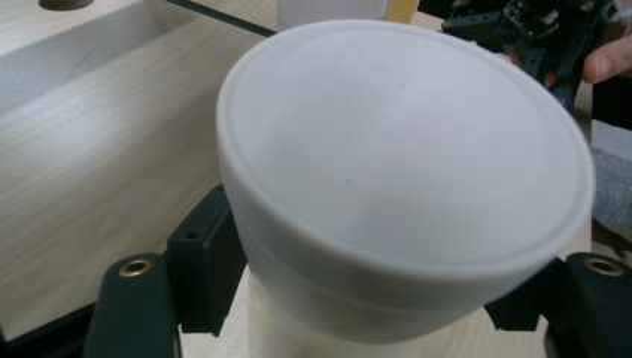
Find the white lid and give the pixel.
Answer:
(403, 149)

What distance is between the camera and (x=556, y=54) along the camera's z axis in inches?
10.72

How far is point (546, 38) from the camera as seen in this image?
27.3cm
